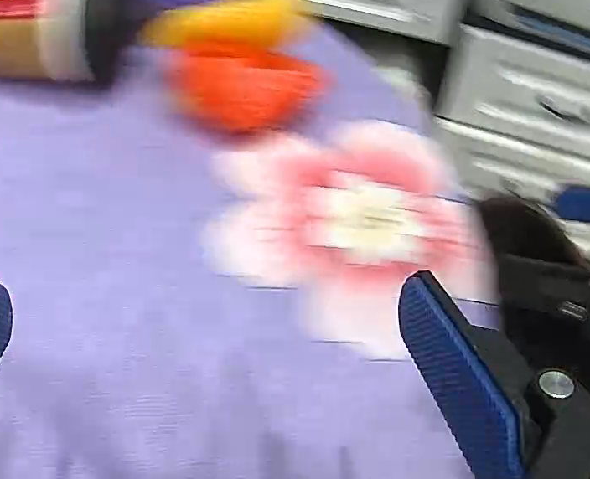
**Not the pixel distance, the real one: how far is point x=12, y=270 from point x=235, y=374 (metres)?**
I'd say 0.113 metres.

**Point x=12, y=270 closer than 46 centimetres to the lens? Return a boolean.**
True

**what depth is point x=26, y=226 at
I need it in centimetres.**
Estimated at 23.1 centimetres.

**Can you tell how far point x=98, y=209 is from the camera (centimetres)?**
Depth: 24.7 centimetres.

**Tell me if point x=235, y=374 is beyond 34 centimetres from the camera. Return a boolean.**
False

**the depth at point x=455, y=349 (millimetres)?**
Around 95 millimetres.

